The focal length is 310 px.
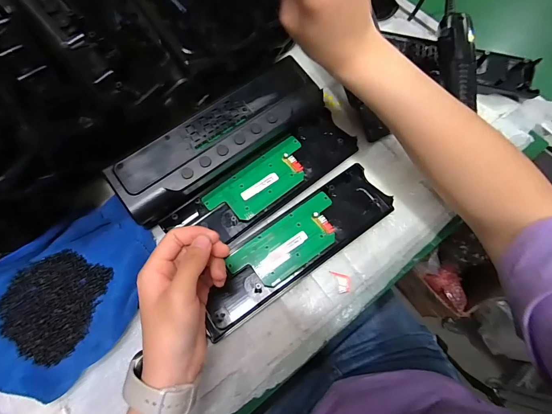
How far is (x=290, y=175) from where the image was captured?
0.376 meters

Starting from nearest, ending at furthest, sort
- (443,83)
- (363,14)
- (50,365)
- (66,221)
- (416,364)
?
(363,14)
(50,365)
(66,221)
(443,83)
(416,364)

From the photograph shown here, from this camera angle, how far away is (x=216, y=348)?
12.31 inches

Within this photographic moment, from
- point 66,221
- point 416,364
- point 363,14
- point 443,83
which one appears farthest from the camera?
point 416,364

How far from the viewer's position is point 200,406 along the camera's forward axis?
11.86 inches

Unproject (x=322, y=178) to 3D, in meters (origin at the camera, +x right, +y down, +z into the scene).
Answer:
(0.055, -0.035, 0.386)

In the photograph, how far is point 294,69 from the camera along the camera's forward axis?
0.354 meters

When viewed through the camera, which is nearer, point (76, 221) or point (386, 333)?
point (76, 221)

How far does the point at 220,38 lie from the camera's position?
33.2cm

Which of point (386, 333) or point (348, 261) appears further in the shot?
point (386, 333)

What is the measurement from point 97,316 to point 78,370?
2.00 inches

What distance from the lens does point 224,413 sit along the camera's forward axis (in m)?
0.300

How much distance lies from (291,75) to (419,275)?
2.511 feet

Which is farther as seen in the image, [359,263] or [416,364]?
[416,364]

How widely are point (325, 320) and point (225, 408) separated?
131 mm

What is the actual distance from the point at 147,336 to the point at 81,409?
0.465 ft

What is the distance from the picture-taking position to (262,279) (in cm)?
33.4

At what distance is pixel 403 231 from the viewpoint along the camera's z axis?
0.373 meters

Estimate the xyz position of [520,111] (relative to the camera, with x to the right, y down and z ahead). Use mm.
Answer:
(316, -125, 437)

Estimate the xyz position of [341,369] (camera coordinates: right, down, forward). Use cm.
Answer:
(9.5, 23.8, 46.6)

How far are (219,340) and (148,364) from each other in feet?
0.305

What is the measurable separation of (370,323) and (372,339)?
24 mm

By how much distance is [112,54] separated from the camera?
0.812ft
